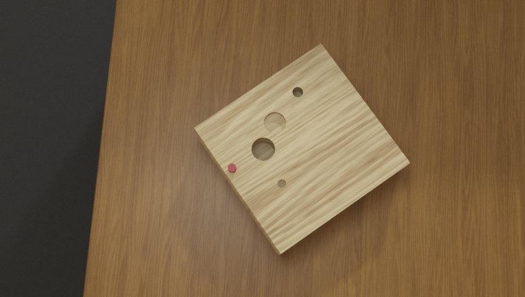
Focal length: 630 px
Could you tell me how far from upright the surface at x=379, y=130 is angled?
Approximately 90°

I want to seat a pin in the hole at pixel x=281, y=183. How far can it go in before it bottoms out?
Approximately 0.8 cm

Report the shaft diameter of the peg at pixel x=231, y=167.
Approximately 1.0 cm

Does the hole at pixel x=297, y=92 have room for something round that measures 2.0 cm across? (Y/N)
N

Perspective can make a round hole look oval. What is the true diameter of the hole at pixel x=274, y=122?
Approximately 2.9 cm

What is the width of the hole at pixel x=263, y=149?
Approximately 3.0 cm

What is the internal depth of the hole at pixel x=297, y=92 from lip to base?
Approximately 2.1 cm

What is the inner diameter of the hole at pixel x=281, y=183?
Approximately 1.1 cm

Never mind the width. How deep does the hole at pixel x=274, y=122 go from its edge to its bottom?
Approximately 0.8 cm

